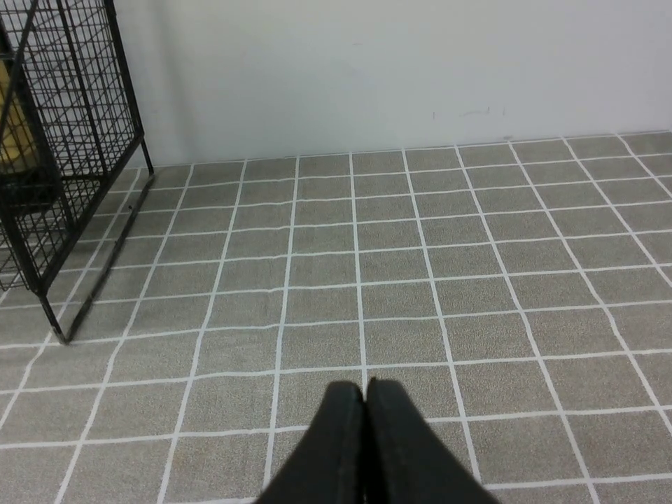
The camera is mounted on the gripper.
Operator: What's the depth to point <201, 481>?
A) 30.6cm
B) 17.8cm
Robot: A)
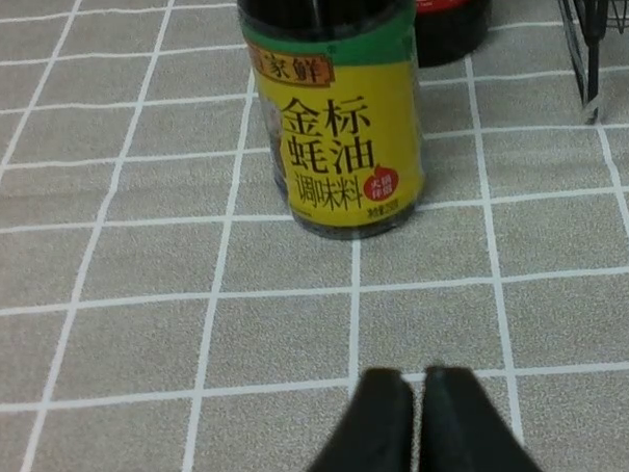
Operator: What's the depth to the short orange-nozzle bottle @ <335, 77>?
A) 16.0cm
B) 8.8cm
C) 4.9cm
D) 29.0cm
Robot: D)
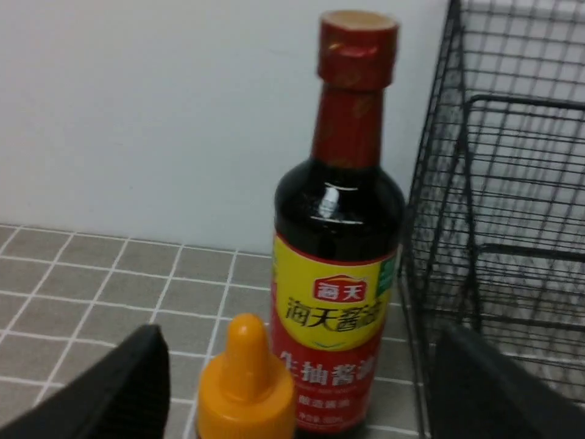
Operator: What's the depth to the orange nozzle @ <245, 385>?
A) 6.9cm
B) 4.4cm
C) 10.8cm
D) 16.9cm
Robot: D)
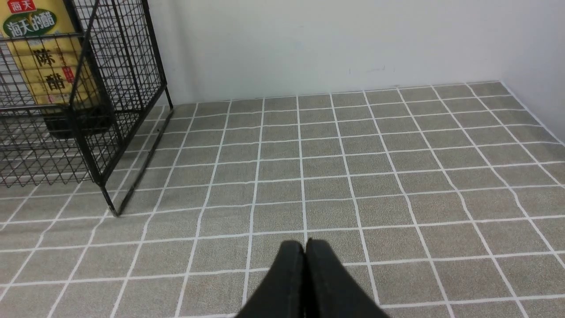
Operator: What's the depth to point <258, 17>?
A) 76.4cm
B) 36.7cm
C) 110.4cm
D) 52.9cm
Robot: D)
